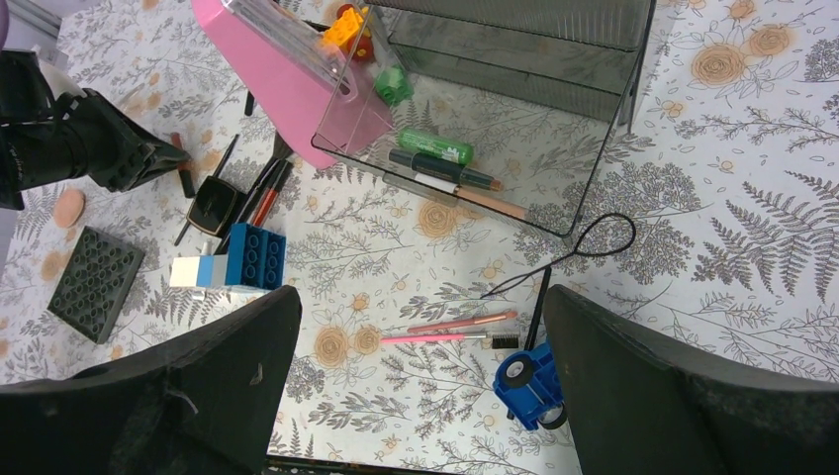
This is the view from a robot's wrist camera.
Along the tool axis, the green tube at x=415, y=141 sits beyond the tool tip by 23.1 centimeters.
